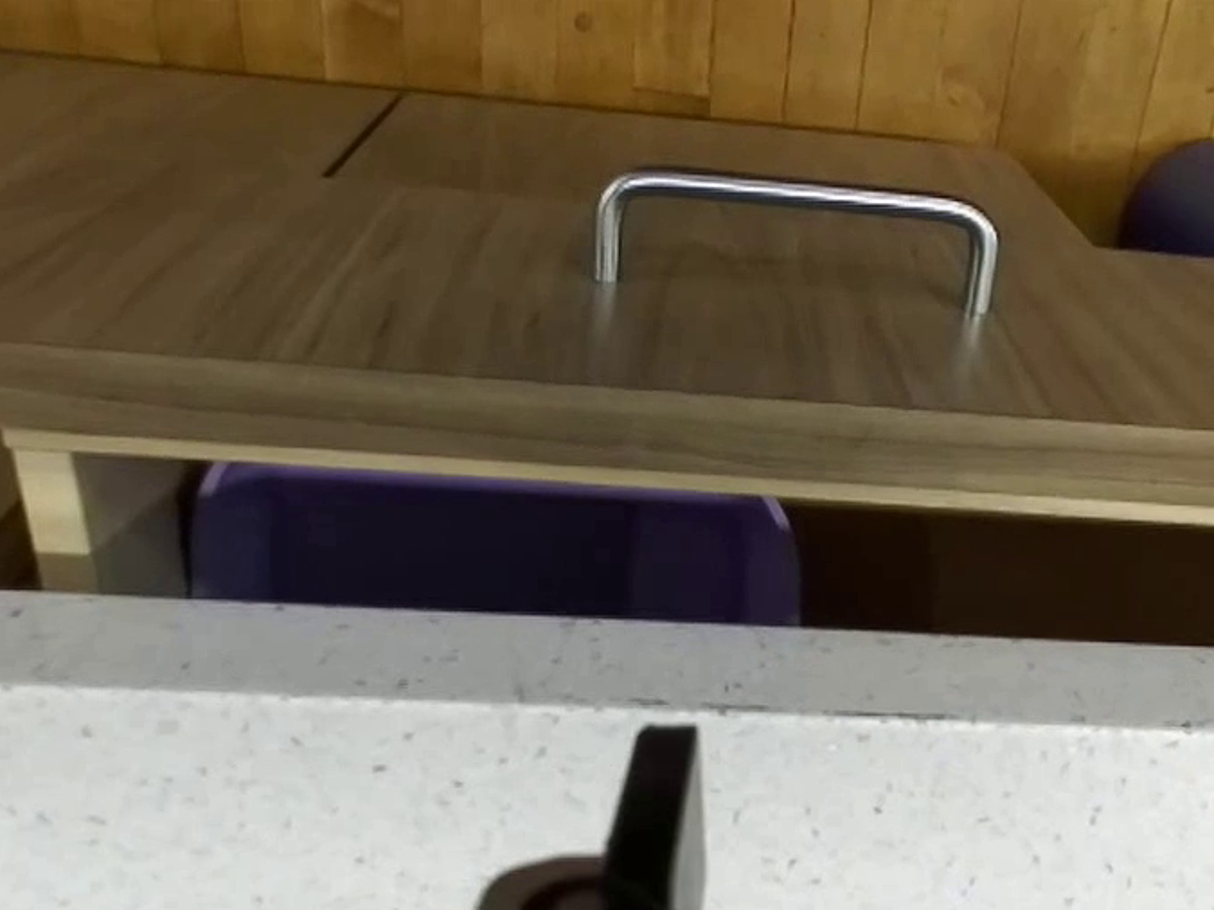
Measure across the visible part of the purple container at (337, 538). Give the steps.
Actual size ≈ 17.7 cm
Edges: (190, 529), (796, 561)
Size in pixels = √((796 - 190)² + (561 - 529)²) = 607 px
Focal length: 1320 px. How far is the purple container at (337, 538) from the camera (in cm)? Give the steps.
Distance from the camera = focal length · actual size / size in pixels = 1320 · 17.7 / 607 = 38.5 cm
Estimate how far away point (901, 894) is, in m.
0.32
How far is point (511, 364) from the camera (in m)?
0.30
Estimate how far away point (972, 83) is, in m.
0.95
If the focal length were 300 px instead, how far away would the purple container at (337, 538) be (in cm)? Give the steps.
Distance from the camera = focal length · actual size / size in pixels = 300 · 17.7 / 607 = 8.7 cm
